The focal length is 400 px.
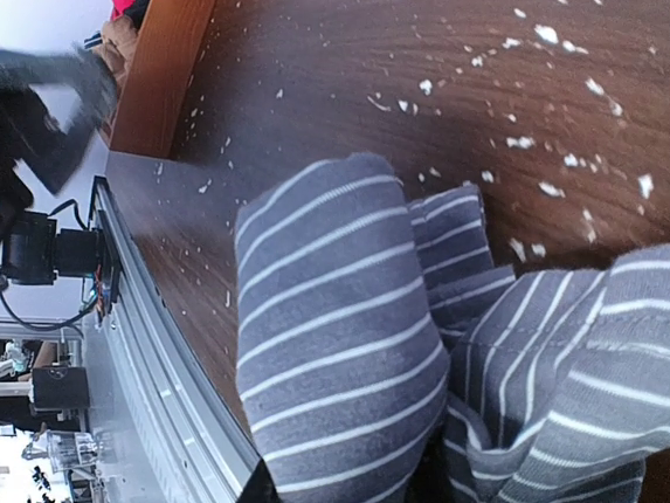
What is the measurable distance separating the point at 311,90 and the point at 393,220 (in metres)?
0.105

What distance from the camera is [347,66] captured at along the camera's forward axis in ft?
0.448

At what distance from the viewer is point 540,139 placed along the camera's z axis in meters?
0.083

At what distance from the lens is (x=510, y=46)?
8.8 centimetres

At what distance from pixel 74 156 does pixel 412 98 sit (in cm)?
12.1

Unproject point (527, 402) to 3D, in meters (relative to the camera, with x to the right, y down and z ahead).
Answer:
(0.035, 0.028, 0.063)

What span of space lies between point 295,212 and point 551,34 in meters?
0.078

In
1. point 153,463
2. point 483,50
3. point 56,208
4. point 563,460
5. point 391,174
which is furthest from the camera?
point 56,208

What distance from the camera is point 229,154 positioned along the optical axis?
0.667 feet

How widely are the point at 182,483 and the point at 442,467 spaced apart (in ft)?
0.780

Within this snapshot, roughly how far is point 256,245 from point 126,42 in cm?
27.3

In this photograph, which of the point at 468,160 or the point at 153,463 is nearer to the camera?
the point at 468,160

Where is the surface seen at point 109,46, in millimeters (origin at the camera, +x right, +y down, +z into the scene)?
(-182, -163, 253)

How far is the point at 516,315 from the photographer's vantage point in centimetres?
7.4

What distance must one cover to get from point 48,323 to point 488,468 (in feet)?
2.704

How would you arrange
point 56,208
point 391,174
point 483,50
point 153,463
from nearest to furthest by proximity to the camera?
point 391,174 → point 483,50 → point 153,463 → point 56,208

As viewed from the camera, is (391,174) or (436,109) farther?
(436,109)

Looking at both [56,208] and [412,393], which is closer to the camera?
[412,393]

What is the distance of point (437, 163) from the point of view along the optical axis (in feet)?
0.347

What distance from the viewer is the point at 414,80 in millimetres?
113

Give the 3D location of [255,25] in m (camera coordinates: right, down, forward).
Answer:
(-0.045, -0.128, 0.197)

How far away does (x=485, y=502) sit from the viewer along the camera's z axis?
6.2 cm

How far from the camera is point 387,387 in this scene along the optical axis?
0.062 meters
